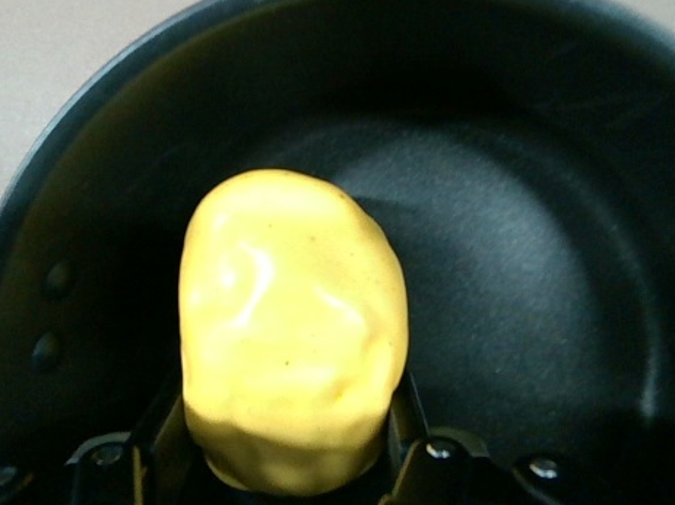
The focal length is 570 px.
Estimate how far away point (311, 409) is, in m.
0.136
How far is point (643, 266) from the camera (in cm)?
16.0
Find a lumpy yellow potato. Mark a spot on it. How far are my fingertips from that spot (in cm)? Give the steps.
Where the fingertips would meet: pixel (289, 400), depth ≈ 16.4 cm
Lumpy yellow potato: pixel (294, 332), depth ≈ 13.3 cm
Ahead = object depth − fingertip depth = 13.3 − 16.4 = -3.1 cm
Right of the fingertips ≈ 0.3 cm
Down from the fingertips ≈ -2.7 cm
Straight-line distance = √(ahead² + right² + down²) = √((-3.1)² + 0.3² + (-2.7)²) = 4.1 cm
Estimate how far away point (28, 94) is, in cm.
21.9
